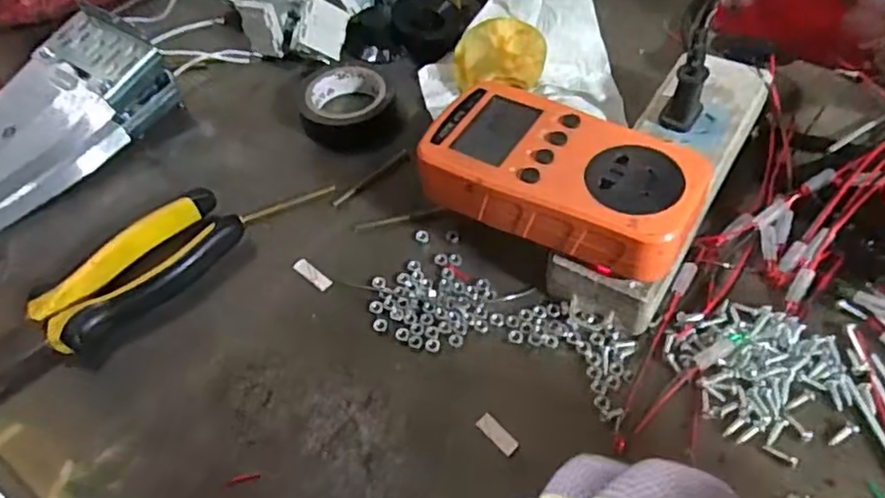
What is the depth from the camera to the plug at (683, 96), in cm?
32.8
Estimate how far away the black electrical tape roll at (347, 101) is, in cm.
39.9
